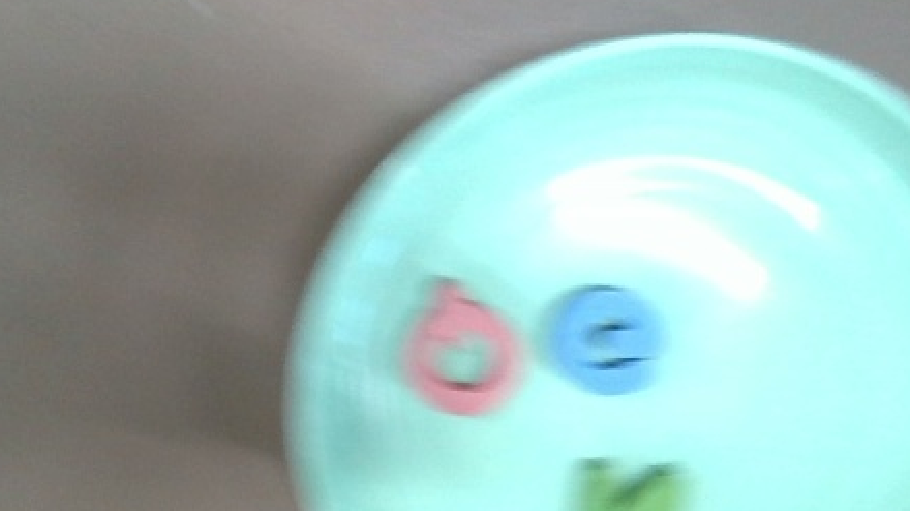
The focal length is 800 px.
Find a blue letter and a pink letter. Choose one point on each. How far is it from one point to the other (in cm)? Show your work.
Blue letter: at (611, 338), depth: about 22.6 cm
Pink letter: at (466, 352), depth: about 22.7 cm
Difference in the image plane: about 4.1 cm
Depth difference = 22.7 - 22.6 = 0.1 cm
Straight-line distance = sqrt(difference in the image plane^2 + depth difference^2) = sqrt(4.1^2 + 0.1^2) = 4.1 cm
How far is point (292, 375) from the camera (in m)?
0.235
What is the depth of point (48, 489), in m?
0.242
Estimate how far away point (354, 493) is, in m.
0.227
